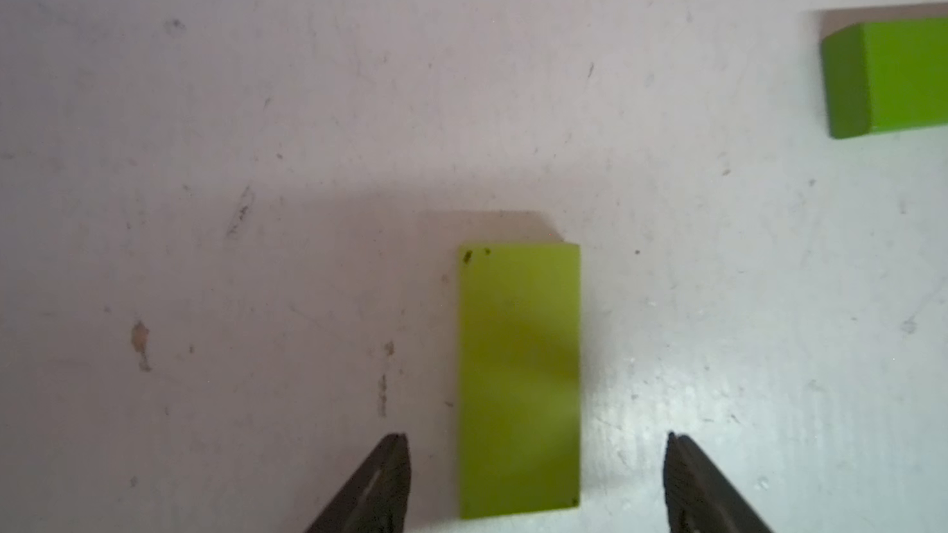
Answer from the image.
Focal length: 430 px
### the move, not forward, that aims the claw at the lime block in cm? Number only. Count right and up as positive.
[-0.3, 1.2]

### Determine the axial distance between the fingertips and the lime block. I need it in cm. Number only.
1.3

